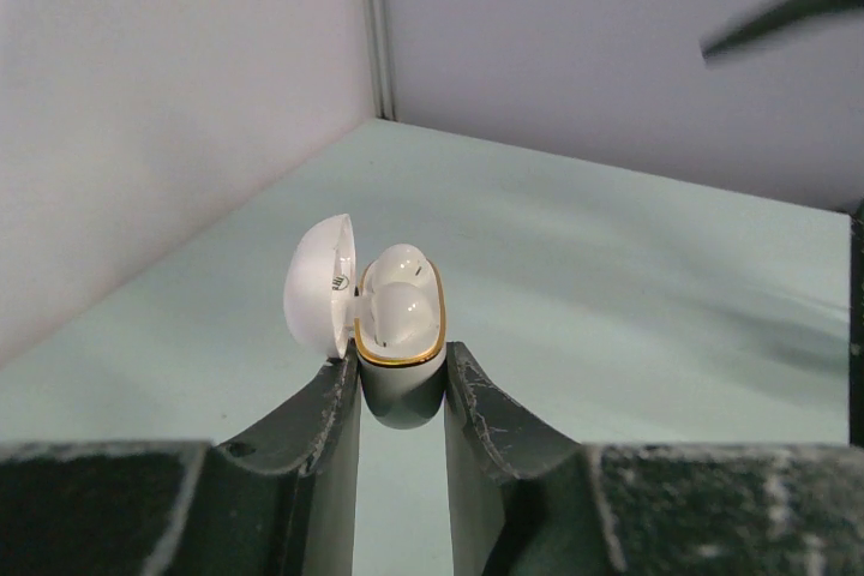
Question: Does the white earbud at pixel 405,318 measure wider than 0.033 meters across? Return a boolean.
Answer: False

